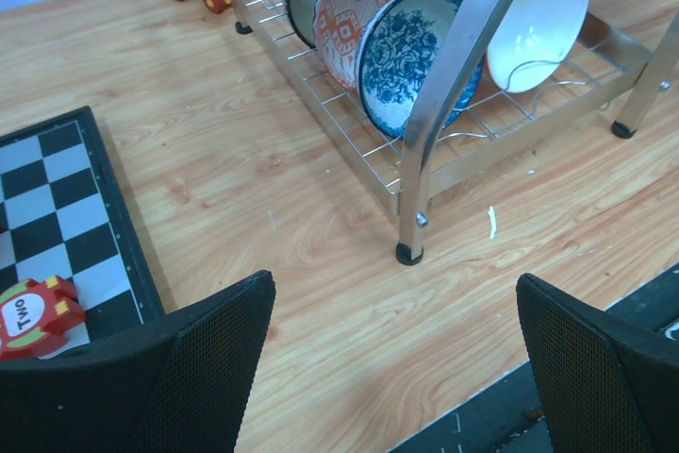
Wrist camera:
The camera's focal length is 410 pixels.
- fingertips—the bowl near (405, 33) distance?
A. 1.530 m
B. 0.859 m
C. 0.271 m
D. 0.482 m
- C
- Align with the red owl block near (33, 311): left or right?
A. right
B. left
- B
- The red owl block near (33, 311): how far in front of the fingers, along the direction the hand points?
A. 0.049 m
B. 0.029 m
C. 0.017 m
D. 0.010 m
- A
